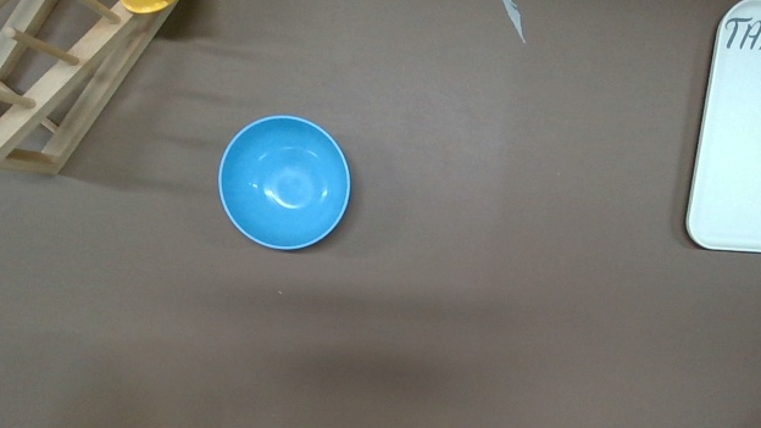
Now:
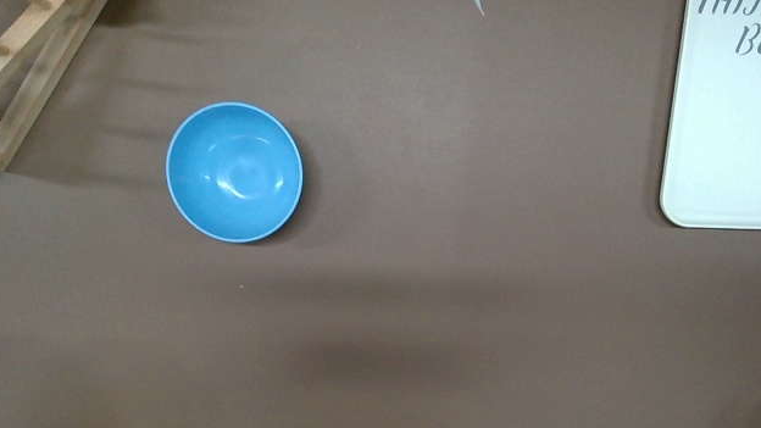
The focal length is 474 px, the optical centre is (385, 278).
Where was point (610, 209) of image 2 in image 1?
[638, 229]
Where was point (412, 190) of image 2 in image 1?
[450, 205]
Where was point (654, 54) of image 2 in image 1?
[684, 84]
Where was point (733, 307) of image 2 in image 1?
[754, 328]
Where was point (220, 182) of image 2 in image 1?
[266, 191]
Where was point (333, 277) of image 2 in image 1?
[370, 286]
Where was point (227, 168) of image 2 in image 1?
[274, 178]
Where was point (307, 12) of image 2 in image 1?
[358, 33]
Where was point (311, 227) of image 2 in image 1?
[351, 237]
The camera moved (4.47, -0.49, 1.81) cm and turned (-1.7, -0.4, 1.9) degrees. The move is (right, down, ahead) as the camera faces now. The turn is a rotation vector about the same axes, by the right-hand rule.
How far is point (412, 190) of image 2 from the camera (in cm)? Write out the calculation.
Match in image 1: (450, 205)
Lens distortion: small
With the camera's turn undone = (450, 205) rotated by (1.7, 0.4, -1.9) degrees = (451, 188)
Disparity in x = 451 - 412 = 39 px
Pixels from centre = 451 - 385 = 66 px
Depth = (focal length * move right - pixels from centre * move ahead) / disparity = (474 * 4.47 - 66 * 1.81) / 39 = (2118.78 - 119.46) / 39 = 1999.32 / 39 = 51.3 cm
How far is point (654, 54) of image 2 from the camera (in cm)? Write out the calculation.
Match in image 1: (684, 84)
Lens distortion: small
With the camera's turn undone = (684, 84) rotated by (1.7, 0.4, -1.9) degrees = (686, 56)
Disparity in x = 686 - 654 = 32 px
Pixels from centre = 686 - 385 = 301 px
Depth = (focal length * move right - pixels from centre * move ahead) / disparity = (474 * 4.47 - 301 * 1.81) / 32 = (2118.78 - 544.81) / 32 = 1573.97 / 32 = 49.2 cm
